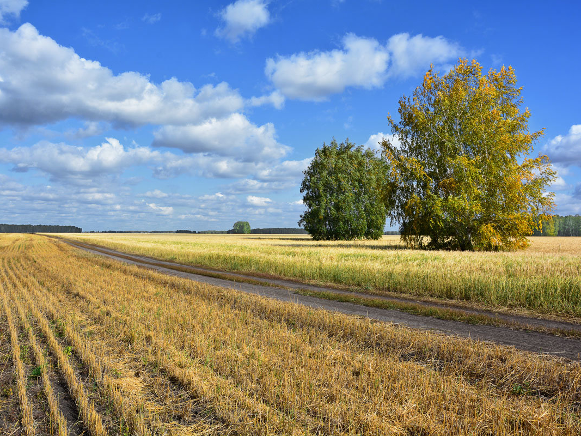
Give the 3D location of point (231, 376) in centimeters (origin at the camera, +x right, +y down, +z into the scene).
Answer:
(-100, 265, 591)

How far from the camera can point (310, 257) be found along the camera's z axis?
24.9m

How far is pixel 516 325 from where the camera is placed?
974 cm

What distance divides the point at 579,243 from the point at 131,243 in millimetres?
69341

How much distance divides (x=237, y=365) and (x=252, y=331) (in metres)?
2.19

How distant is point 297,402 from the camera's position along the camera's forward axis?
16.5ft

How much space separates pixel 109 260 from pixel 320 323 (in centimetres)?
2367

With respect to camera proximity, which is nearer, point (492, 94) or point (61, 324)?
point (61, 324)

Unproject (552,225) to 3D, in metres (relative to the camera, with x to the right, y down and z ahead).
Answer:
(23.09, 0.66, 31.82)

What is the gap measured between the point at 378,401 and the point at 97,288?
13.2 m

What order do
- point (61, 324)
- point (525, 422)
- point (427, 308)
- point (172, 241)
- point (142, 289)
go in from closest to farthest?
point (525, 422) < point (61, 324) < point (427, 308) < point (142, 289) < point (172, 241)

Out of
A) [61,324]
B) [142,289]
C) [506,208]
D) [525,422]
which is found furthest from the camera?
[506,208]

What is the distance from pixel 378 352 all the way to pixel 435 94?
34.6m

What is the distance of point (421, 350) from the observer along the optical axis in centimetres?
731

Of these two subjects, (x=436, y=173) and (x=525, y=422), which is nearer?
(x=525, y=422)

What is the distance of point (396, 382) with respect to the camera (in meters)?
5.66

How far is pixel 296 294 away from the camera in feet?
47.8

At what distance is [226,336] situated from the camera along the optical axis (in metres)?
8.01

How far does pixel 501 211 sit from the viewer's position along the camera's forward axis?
31.6 meters

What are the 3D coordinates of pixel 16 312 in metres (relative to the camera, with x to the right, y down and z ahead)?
(-8.31, 2.85, 10.53)

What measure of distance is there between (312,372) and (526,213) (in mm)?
33175

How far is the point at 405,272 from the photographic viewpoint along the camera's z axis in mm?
16492

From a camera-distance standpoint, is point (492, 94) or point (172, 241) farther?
point (172, 241)
